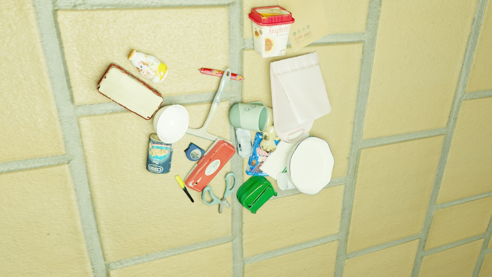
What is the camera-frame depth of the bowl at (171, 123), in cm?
103.6
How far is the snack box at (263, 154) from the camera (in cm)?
124.4
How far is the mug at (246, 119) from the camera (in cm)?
112.4
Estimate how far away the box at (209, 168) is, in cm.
117.7
